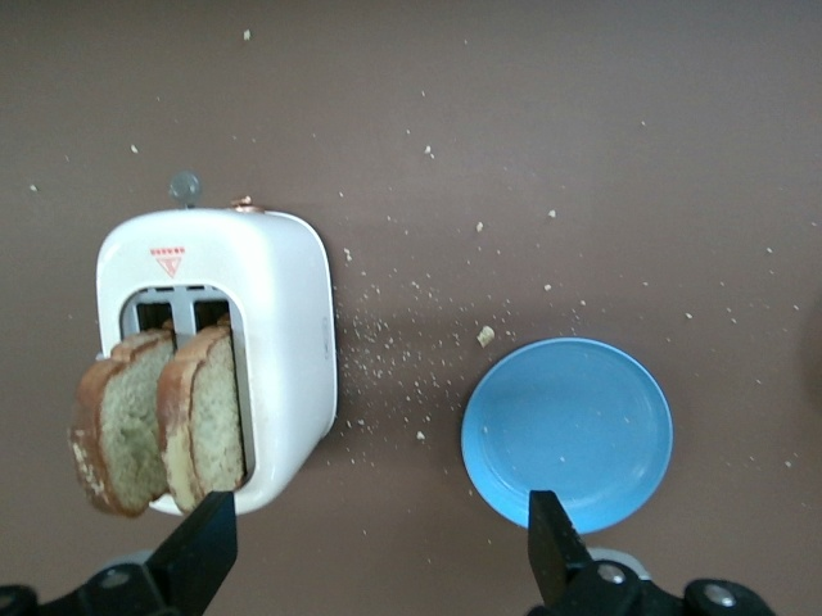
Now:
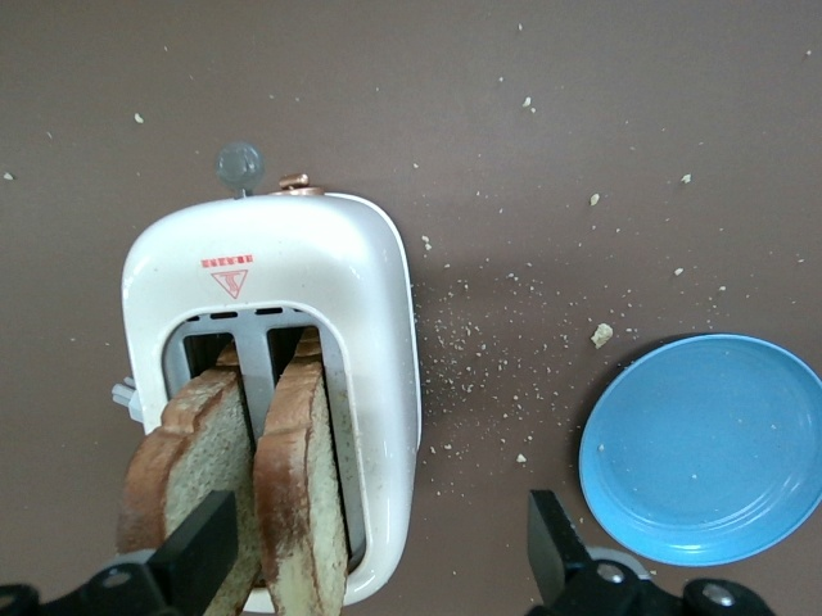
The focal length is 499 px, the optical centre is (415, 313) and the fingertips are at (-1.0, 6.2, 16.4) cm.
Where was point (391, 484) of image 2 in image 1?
[278, 420]
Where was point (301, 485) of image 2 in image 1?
[186, 390]
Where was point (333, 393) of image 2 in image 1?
[237, 350]
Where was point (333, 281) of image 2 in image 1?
[239, 268]
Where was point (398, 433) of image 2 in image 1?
[290, 386]
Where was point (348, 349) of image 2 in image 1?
[247, 317]
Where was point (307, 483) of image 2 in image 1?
[192, 391]
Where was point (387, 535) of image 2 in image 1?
[273, 461]
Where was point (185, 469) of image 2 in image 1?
[120, 383]
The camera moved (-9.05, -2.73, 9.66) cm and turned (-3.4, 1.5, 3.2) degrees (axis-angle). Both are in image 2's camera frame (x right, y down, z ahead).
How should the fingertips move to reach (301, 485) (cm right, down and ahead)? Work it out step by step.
Match in image 1: (186, 390)
Lens distortion: small
With the camera's turn undone = (186, 390) rotated by (3.4, -1.5, -3.2) degrees = (176, 374)
Disparity in x = 176 - 301 = -125 px
Pixels from centre = 176 - 415 = -239 px
Depth = (focal length * move right - pixels from centre * move ahead) / disparity = (499 * (-9.05) - (-239) * 9.66) / (-125) = (-4515.95 - (-2308.74)) / (-125) = -2207.21 / (-125) = 17.7 cm
Right of the camera = (x - centre x) * depth / focal length = (301 - 415) * 17.7 / 499 = -4.0 cm
Down from the camera = (y - centre y) * depth / focal length = (485 - 313) * 17.7 / 499 = 6.1 cm
From the fingertips = (right, down, depth) - fingertips = (-4.0, 6.1, 17.7) - (-1.0, 6.2, 16.4) = (-3.0, -0.1, 1.3) cm
Would the fingertips close on that exact spot? maybe
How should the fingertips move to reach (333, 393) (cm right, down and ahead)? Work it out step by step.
Match in image 1: (237, 350)
Lens distortion: small
With the camera's turn undone = (237, 350) rotated by (3.4, -1.5, -3.2) degrees = (224, 331)
Disparity in x = 224 - 333 = -109 px
Pixels from centre = 224 - 415 = -191 px
Depth = (focal length * move right - pixels from centre * move ahead) / disparity = (499 * (-9.05) - (-191) * 9.66) / (-109) = (-4515.95 - (-1845.06)) / (-109) = -2670.89 / (-109) = 24.5 cm
Right of the camera = (x - centre x) * depth / focal length = (333 - 415) * 24.5 / 499 = -4.0 cm
Down from the camera = (y - centre y) * depth / focal length = (393 - 313) * 24.5 / 499 = 3.9 cm
From the fingertips = (right, down, depth) - fingertips = (-4.0, 3.9, 24.5) - (-1.0, 6.2, 16.4) = (-3.0, -2.3, 8.1) cm
Would the fingertips close on that exact spot? no
